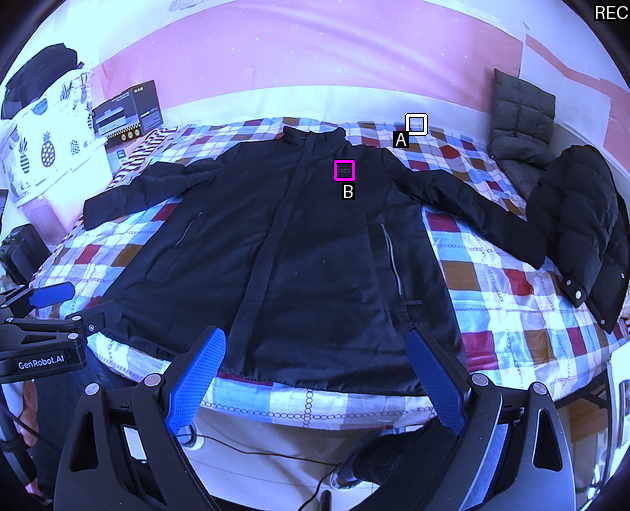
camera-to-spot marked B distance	21.4 in.
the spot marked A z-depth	32.4 in.
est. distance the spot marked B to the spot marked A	22.9 in.
